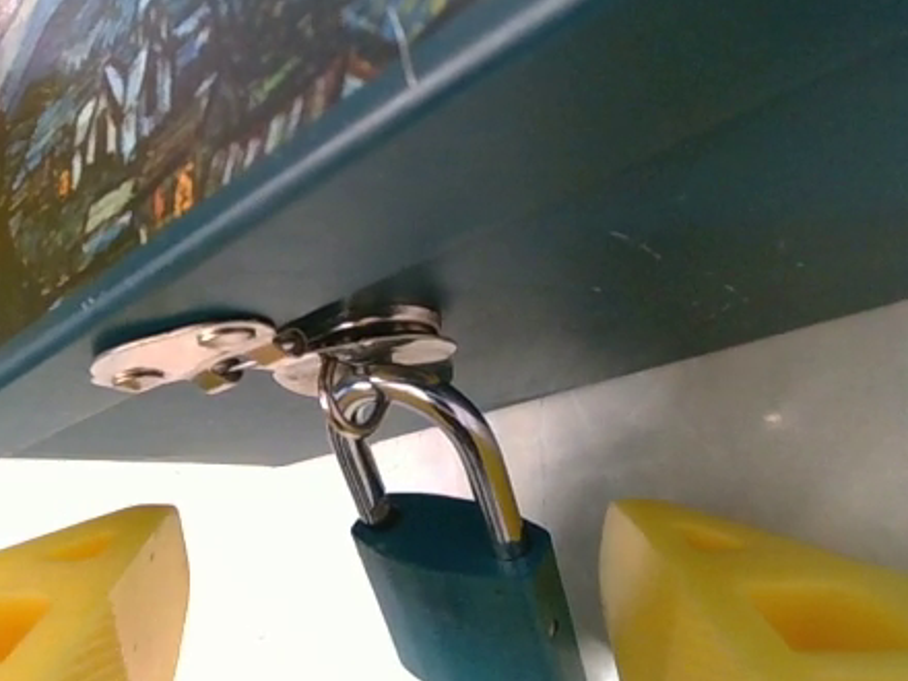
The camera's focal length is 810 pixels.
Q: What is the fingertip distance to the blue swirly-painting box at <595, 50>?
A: 0.071 metres
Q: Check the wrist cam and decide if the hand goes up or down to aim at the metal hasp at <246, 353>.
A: up
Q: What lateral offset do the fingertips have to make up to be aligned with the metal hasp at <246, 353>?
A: left: 0.013 metres
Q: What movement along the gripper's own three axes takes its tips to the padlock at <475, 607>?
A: right: 0.009 metres, down: 0.002 metres and back: 0.007 metres
